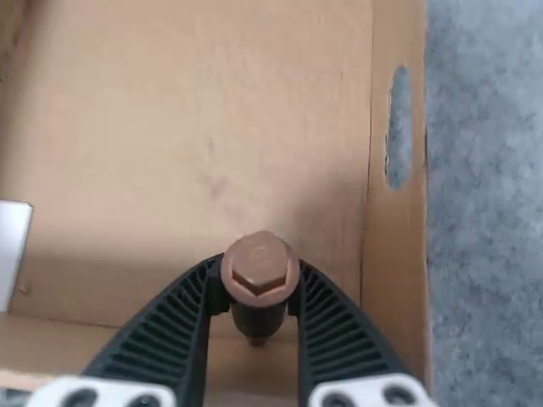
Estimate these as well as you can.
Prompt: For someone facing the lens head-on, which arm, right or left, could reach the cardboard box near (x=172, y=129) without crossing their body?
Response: right

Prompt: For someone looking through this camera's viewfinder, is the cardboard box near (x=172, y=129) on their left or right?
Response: left

